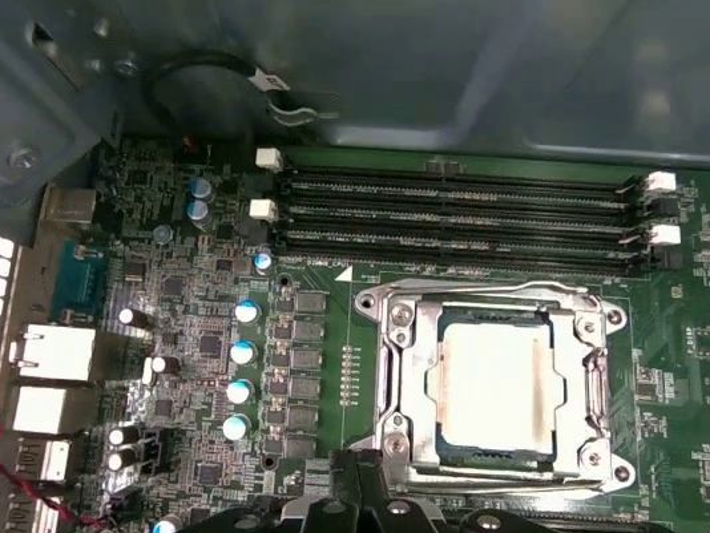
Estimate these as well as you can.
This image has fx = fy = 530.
Query: What's the camera depth reading for pixel (120, 512)?
a) 0.17 meters b) 0.32 meters
Result: a
Query: Is the cpu at pixel (496, 391) in excess of 0.25 meters from the lens?
a) Yes b) No
Result: b
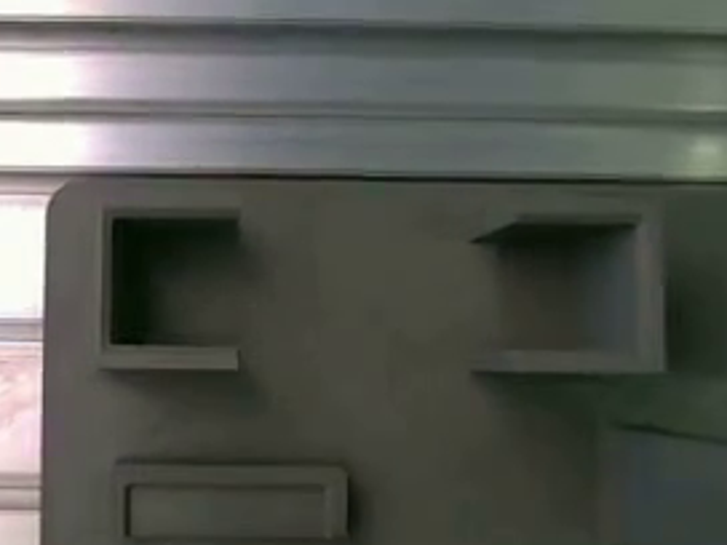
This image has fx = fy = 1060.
Query: What's the camera depth reading for the grey fixture at pixel (461, 420)?
a) 0.18 meters b) 0.08 meters c) 0.28 meters d) 0.12 meters
Result: c
Query: Is pixel (265, 22) in excess of 0.15 meters from the lens?
a) Yes b) No
Result: a
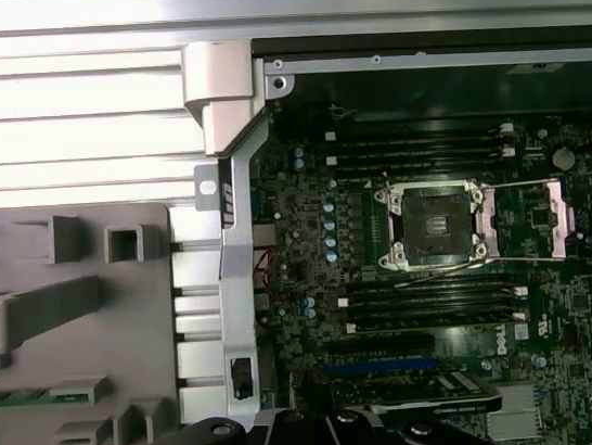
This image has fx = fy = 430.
Query: What's the camera depth reading for pixel (226, 14)?
a) 0.18 meters b) 0.38 meters c) 0.26 meters d) 0.12 meters
Result: b
Query: Is the socket at pixel (434, 223) in excess of 0.7 meters from the lens?
a) Yes b) No
Result: b
